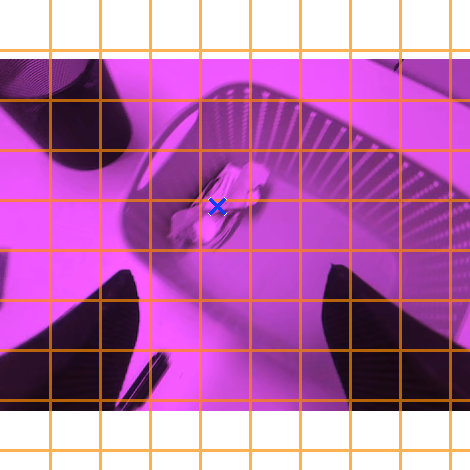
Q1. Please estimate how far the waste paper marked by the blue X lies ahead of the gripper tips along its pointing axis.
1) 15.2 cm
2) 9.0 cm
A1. 1)

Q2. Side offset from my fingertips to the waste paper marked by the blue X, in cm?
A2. Left 0.9 cm.

